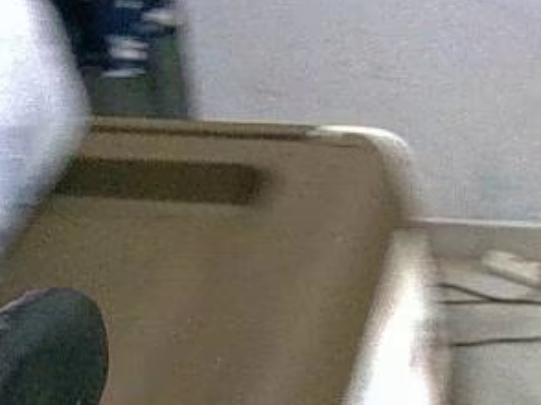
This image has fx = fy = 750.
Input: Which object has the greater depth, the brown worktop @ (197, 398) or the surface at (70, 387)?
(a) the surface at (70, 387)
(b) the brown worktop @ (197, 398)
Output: (b) the brown worktop @ (197, 398)
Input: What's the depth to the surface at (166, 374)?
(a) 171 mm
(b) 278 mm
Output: (a) 171 mm
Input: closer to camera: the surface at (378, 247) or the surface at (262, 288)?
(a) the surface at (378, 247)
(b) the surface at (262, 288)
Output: (b) the surface at (262, 288)
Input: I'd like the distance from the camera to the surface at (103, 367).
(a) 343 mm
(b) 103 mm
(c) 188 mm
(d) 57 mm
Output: (b) 103 mm
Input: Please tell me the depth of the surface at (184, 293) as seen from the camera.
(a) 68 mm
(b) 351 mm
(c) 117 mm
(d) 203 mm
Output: (d) 203 mm
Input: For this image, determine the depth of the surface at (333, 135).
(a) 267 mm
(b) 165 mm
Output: (a) 267 mm
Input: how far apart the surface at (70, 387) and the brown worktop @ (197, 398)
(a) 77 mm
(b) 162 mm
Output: (a) 77 mm
